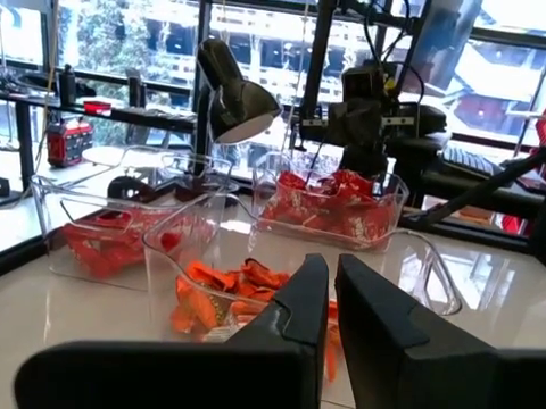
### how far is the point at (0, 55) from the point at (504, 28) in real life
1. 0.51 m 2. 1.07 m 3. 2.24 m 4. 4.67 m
4.

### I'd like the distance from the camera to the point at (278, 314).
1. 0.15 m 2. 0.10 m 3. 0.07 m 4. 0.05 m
3.

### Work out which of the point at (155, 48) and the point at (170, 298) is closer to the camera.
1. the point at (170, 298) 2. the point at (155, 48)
1.

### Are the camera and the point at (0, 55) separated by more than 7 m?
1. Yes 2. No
2.

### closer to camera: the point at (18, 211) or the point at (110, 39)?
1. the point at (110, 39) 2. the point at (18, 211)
2.

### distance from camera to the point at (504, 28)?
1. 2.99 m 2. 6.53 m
1.

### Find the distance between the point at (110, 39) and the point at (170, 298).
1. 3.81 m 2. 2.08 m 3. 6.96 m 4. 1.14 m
1.

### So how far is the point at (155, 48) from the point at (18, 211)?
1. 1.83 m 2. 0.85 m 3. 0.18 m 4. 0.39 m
1.

